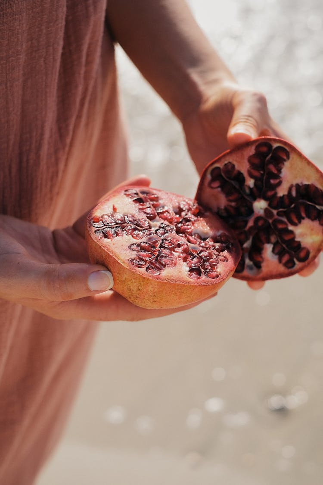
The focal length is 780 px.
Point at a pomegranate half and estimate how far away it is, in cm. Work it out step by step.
Location: (161, 247)
Edges: (87, 221), (232, 272)
Apparent span = √((232 − 87)² + (272 − 221)²) = 154 px
Real span ≈ 9.3 cm
Depth = focal length × real span ÷ apparent span = 780 × 9.3 ÷ 154 = 47.1 cm
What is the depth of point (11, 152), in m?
0.443
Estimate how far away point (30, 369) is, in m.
0.525
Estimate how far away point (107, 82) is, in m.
0.508
